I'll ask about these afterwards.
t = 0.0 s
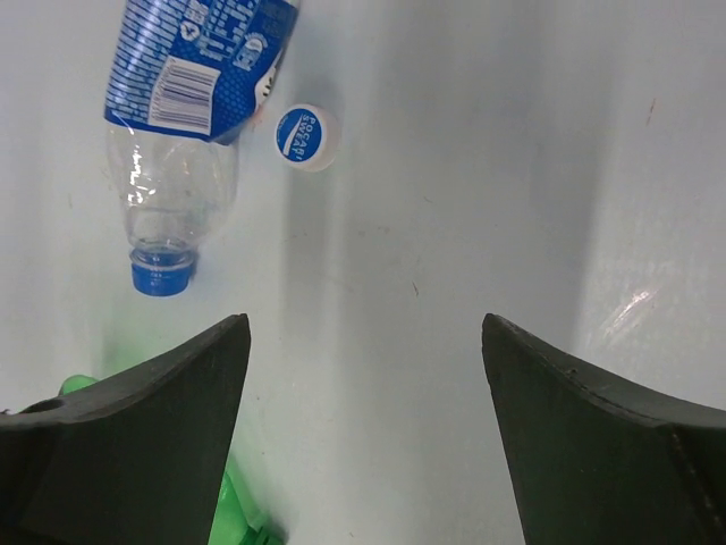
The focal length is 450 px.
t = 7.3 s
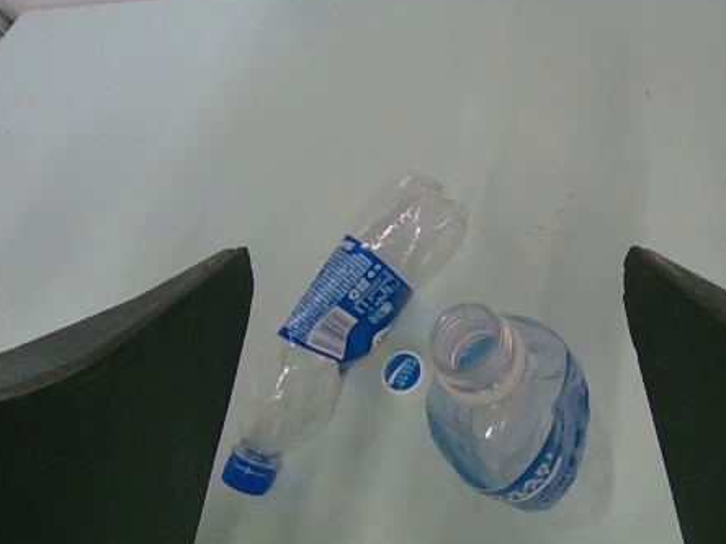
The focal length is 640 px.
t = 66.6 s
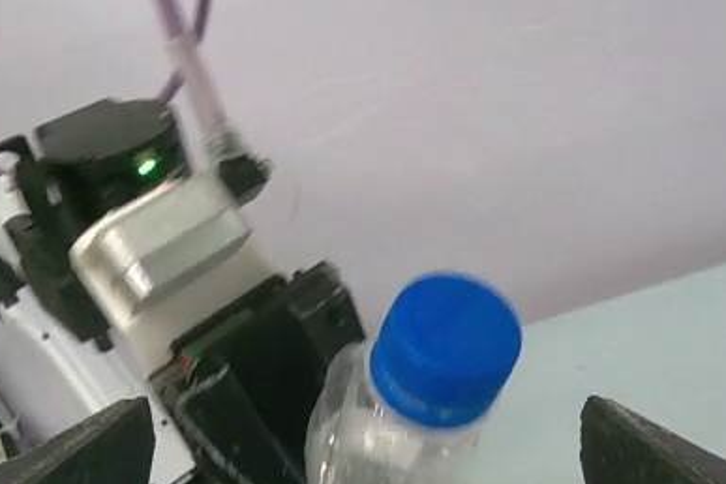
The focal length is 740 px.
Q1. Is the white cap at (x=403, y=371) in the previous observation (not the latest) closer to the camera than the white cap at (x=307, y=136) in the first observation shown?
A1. no

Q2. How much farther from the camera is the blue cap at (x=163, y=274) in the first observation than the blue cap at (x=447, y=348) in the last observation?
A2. 3.4in

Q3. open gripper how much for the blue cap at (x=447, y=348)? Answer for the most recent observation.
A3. about 1.1in

